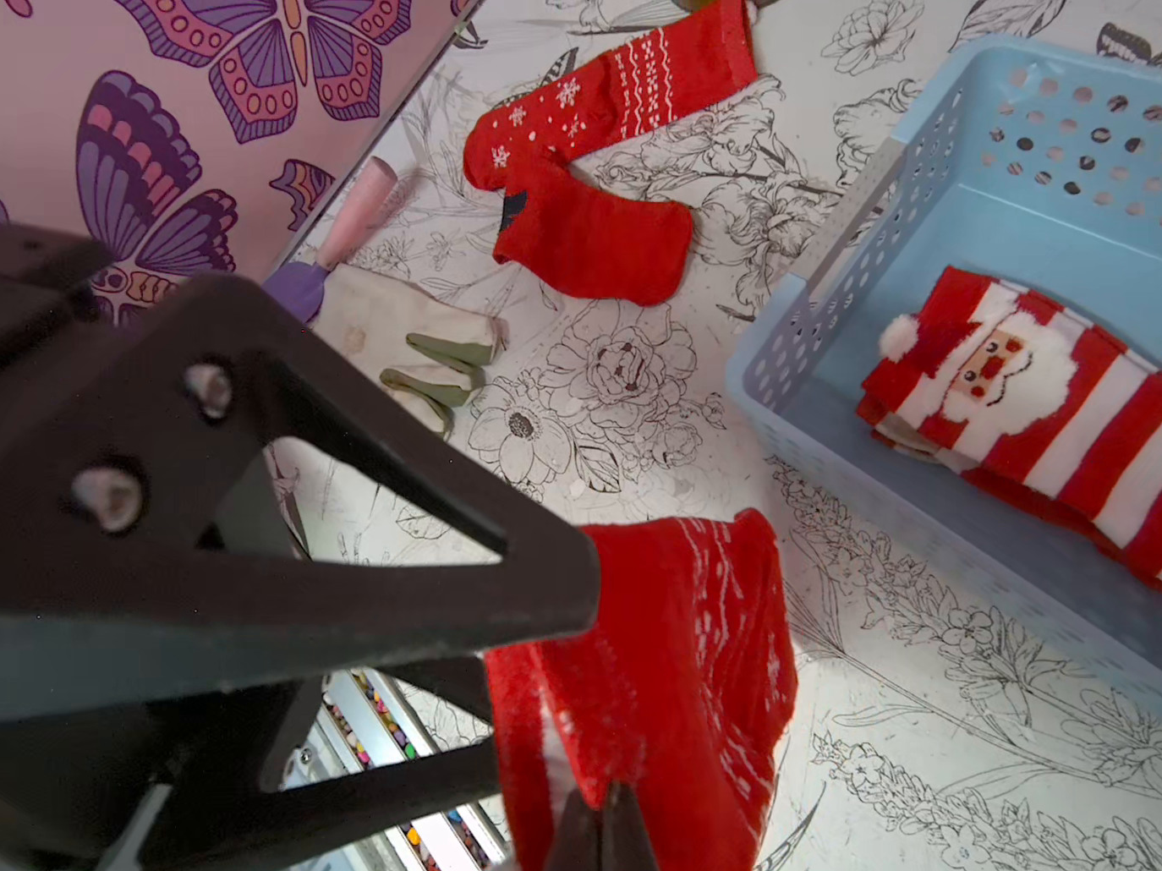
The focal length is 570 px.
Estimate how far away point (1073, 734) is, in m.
0.267
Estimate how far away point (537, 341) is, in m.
0.429
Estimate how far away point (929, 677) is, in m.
0.292
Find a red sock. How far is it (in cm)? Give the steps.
Location: (604, 247)
Opposite edges: (571, 295), (607, 193)
Size in pixels = sqrt((607 - 571)^2 + (295 - 193)^2) = 108 px
Actual size ≈ 7.8 cm
Depth = focal length * actual size / size in pixels = 570 * 7.8 / 108 = 41.2 cm
